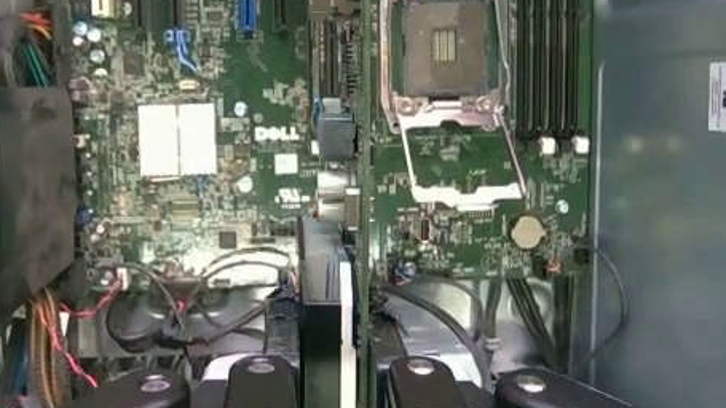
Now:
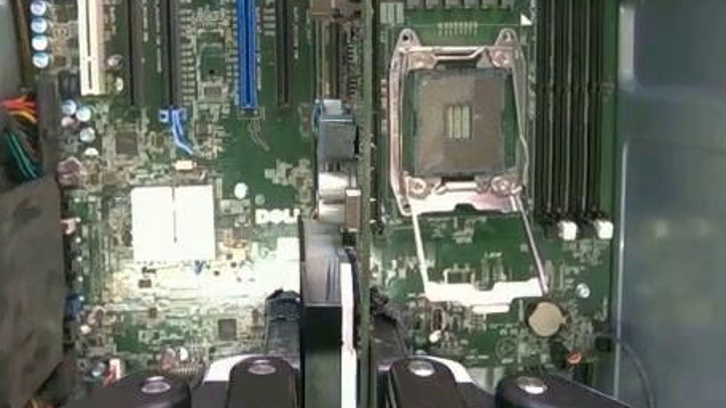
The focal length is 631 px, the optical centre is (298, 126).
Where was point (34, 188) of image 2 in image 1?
[49, 93]
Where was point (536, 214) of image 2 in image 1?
[518, 131]
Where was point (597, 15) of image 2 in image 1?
out of view
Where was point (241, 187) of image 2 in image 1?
[241, 105]
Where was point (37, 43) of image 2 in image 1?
out of view
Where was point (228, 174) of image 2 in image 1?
[229, 93]
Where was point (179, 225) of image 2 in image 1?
[183, 141]
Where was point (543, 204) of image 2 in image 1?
[524, 122]
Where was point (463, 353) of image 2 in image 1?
[449, 266]
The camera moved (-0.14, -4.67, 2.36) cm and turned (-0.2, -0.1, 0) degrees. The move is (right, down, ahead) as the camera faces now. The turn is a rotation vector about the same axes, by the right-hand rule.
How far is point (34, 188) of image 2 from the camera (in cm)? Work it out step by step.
Same point in image 1: (49, 93)
Lens distortion: small
Without the rotation = (49, 93) rotated by (0.2, 0.1, 0) degrees = (50, 91)
Parallax in y = 91 - 188 = -97 px
Pixels from centre = 91 - 126 = -35 px
Depth = (focal length * move down - pixels from centre * move ahead) / parallax = (631 * (-4.67) - (-35) * 2.36) / (-97) = (-2946.77 - (-82.6)) / (-97) = -2864.17 / (-97) = 29.5 cm
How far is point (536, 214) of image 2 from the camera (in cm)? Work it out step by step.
Same point in image 1: (518, 131)
Lens distortion: small
Without the rotation = (518, 131) rotated by (0.2, 0.1, 0) degrees = (519, 129)
Parallax in y = 129 - 214 = -85 px
Pixels from centre = 129 - 126 = 3 px
Depth = (focal length * move down - pixels from centre * move ahead) / parallax = (631 * (-4.67) - 3 * 2.36) / (-85) = (-2946.77 - 7.08) / (-85) = -2953.85 / (-85) = 34.8 cm
